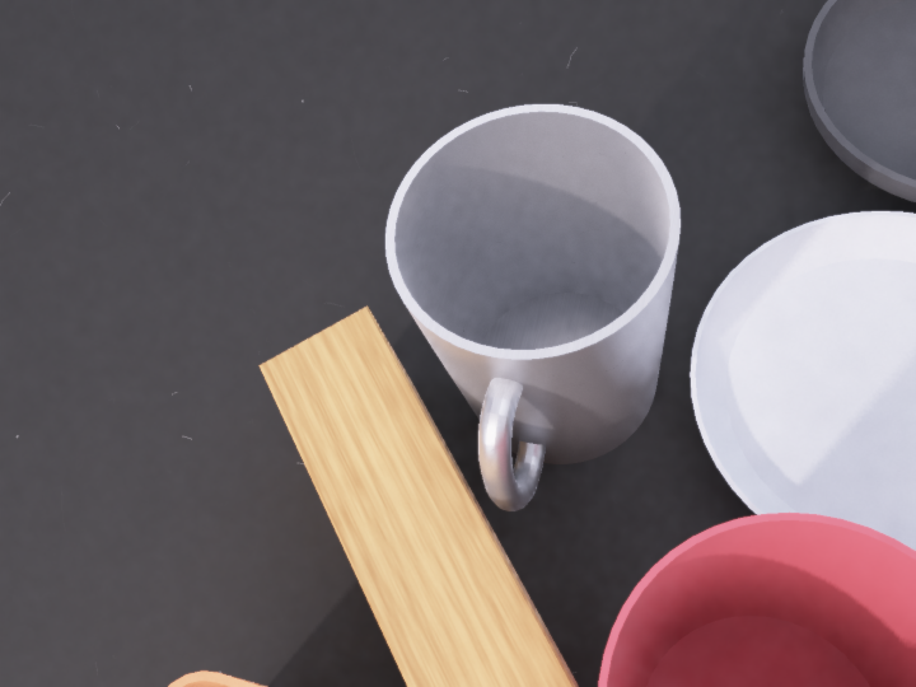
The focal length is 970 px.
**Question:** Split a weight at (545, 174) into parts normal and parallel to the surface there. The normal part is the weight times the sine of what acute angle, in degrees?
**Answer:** 3

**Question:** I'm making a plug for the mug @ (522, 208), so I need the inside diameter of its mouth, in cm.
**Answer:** 8.3

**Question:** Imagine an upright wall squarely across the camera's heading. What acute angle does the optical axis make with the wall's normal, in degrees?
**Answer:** 63

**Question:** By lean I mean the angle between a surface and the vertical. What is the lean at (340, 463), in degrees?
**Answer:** 90

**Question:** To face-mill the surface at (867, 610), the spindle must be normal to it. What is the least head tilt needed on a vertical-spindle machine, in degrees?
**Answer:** 86

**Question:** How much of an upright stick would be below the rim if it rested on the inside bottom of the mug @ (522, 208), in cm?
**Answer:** 11.3

